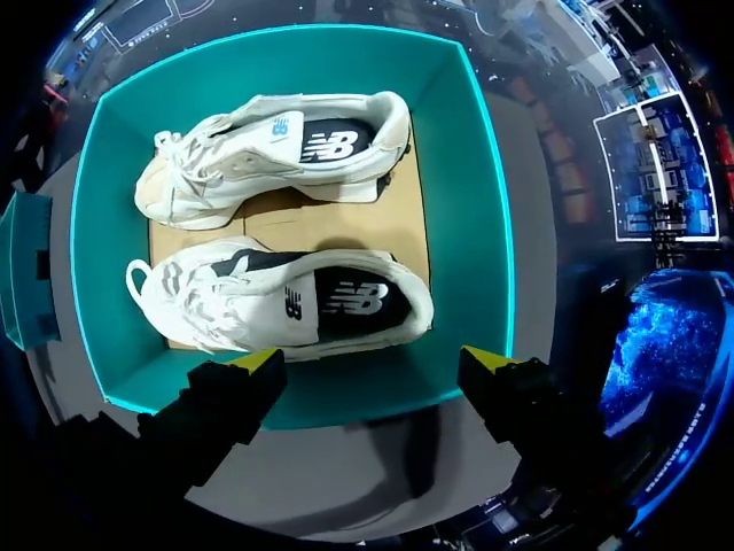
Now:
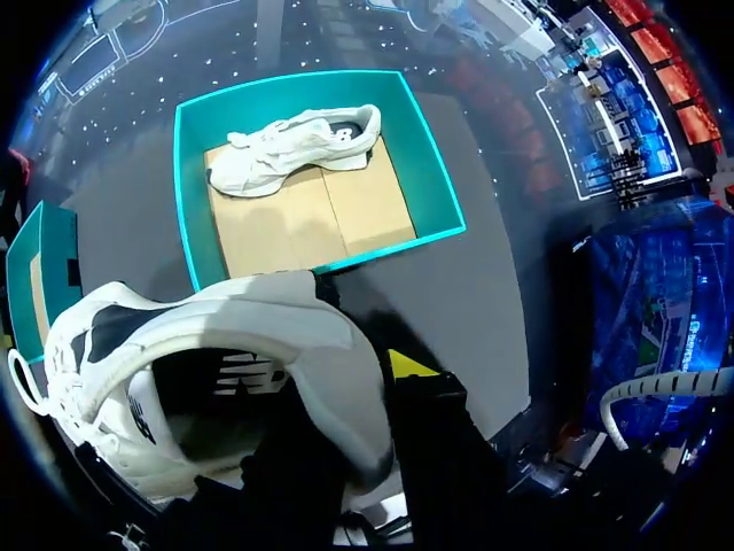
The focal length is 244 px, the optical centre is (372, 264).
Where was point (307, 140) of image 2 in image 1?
[242, 162]
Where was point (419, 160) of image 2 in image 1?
[468, 216]
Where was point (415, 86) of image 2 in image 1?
[481, 82]
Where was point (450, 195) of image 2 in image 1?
[504, 314]
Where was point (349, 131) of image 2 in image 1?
[352, 137]
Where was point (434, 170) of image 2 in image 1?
[491, 252]
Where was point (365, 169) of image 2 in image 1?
[374, 203]
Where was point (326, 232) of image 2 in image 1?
hidden
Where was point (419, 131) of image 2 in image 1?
[481, 164]
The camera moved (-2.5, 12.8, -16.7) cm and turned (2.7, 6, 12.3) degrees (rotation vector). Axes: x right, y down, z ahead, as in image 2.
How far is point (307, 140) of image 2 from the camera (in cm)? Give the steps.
Match in image 1: (242, 162)
Lens distortion: too large to triangulate
Depth by eye: about 29.4 cm
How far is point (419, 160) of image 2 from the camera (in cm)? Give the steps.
Match in image 1: (468, 216)
Lens distortion: too large to triangulate
Depth by eye: about 37.9 cm
